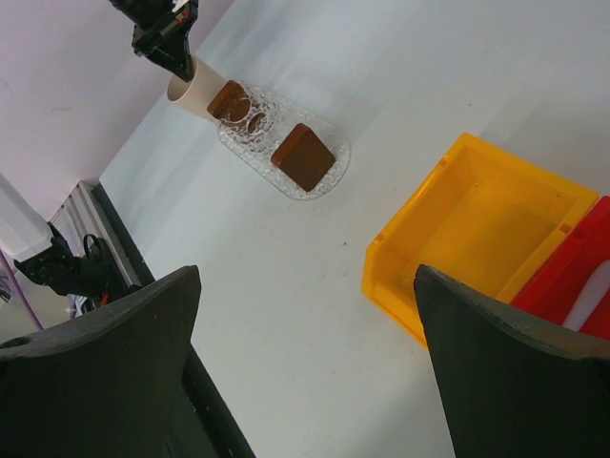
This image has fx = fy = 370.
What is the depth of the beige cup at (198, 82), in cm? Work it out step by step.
Actual size ≈ 6.9 cm
Edge pixels: (186, 109), (207, 66)
Apparent size = √((207 - 186)² + (109 - 66)²) = 48 px
Depth = focal length · actual size / apparent size = 370 · 6.9 / 48 = 53.2 cm
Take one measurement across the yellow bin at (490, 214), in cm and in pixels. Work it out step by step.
Actual size ≈ 11.7 cm
Edge pixels: (418, 190), (525, 283)
Apparent size = √((525 - 418)² + (283 - 190)²) = 142 px
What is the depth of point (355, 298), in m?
0.42
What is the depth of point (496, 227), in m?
0.37
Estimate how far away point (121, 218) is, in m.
0.71
